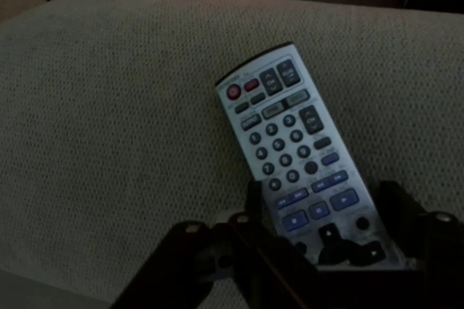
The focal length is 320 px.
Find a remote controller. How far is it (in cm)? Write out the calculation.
Location: (319, 203)
Edge pixels: (245, 61), (350, 264)
Apparent size = sqrt((350 - 245)^2 + (264 - 61)^2) = 229 px
Physical size ≈ 11.8 cm
Distance from the camera = focal length * physical size / apparent size = 320 * 11.8 / 229 = 16.5 cm
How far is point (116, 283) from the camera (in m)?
0.215
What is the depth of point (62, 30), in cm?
23.1
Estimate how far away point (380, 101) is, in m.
0.180
